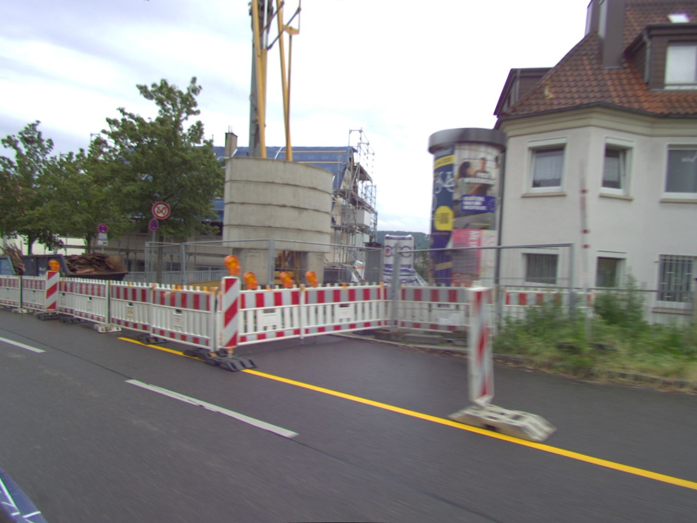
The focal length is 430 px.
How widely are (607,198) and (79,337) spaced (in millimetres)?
14182

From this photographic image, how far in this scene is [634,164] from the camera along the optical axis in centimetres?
1201

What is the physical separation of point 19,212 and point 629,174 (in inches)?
1020

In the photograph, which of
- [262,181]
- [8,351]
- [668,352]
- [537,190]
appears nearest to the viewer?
[668,352]

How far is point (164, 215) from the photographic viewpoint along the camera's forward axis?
15.5 m

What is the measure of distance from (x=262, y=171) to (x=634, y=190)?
10.2 m

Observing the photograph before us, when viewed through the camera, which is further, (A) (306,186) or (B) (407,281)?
(B) (407,281)

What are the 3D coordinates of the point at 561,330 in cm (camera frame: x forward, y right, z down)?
(743, 361, 113)

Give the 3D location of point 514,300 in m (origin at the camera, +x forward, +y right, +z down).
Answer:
(9.14, 3.46, 0.78)

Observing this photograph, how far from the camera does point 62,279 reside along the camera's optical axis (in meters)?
11.7

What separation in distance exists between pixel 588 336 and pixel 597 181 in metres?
6.62

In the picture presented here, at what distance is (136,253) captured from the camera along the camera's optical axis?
25.9m

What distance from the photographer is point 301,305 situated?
8.14 m

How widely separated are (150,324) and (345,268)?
584 inches

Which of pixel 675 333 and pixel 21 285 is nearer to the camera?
pixel 675 333

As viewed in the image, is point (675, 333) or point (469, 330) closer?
point (675, 333)

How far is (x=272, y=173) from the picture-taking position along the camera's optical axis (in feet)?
38.2

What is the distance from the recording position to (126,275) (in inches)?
548

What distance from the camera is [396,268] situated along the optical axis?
17030mm

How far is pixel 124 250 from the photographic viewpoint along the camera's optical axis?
28.7 meters

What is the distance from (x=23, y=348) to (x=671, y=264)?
15.5 meters

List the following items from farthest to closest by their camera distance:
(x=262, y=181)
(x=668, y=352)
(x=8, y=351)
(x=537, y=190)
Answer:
(x=537, y=190) > (x=262, y=181) > (x=8, y=351) > (x=668, y=352)

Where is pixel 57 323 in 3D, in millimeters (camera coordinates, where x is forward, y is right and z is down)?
(11072, -7493, 1546)
